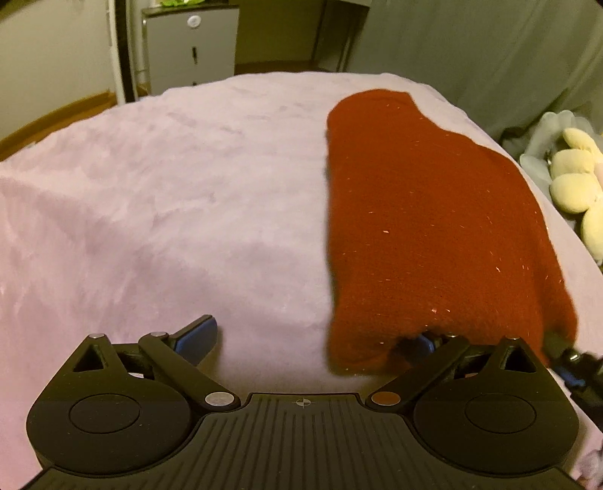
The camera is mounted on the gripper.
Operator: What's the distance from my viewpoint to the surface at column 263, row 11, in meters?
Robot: The surface at column 263, row 11 sits about 1.197 m away.
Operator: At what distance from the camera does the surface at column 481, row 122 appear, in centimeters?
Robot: The depth is 96.3 cm.
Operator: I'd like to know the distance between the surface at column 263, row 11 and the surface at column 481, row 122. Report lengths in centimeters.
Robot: 133.0 cm
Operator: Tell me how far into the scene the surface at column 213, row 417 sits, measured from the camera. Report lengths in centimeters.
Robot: 5.4 cm.
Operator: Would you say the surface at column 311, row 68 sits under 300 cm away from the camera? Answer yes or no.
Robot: Yes.
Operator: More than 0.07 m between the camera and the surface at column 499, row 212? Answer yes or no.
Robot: Yes.
